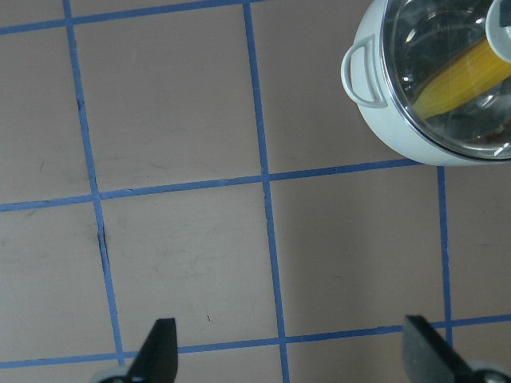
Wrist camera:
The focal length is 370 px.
The forward distance from the fingertips along the tool axis to the corn at pixel [477, 69] is 261 mm.
Looking down the gripper's axis, the fingertips are behind the lid at pixel [448, 79] by 270 mm.
In the photo, the lid at pixel [448, 79] is found to the right of the gripper.
The gripper is lined up with the corn at pixel [477, 69] once it moves 229 mm to the right and 166 mm up.
In the gripper's frame, the lid at pixel [448, 79] sits relative to its pointing line, up or down, at 157 mm up.
